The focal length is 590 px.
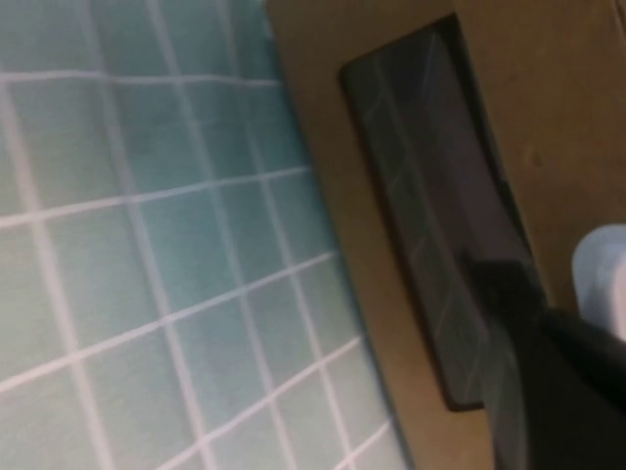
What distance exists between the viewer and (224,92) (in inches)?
10.82

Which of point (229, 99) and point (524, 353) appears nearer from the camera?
point (524, 353)

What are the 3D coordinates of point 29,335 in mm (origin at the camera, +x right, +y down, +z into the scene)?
(-85, 29, 184)

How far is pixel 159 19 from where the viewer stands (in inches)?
9.93

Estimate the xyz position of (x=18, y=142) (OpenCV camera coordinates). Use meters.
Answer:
(-0.094, -0.032, 0.194)

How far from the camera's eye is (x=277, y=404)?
0.259m

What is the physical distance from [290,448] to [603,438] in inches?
8.82

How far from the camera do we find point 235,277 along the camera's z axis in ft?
0.838

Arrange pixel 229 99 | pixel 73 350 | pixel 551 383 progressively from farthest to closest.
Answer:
1. pixel 229 99
2. pixel 73 350
3. pixel 551 383

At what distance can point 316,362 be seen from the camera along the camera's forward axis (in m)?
0.283

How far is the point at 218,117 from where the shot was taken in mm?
268

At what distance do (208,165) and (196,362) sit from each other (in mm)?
85

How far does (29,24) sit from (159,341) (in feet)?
0.394

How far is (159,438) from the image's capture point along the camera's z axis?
0.210 meters

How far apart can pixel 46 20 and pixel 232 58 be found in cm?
9.3

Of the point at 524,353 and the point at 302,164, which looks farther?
the point at 302,164

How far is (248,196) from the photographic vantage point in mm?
273
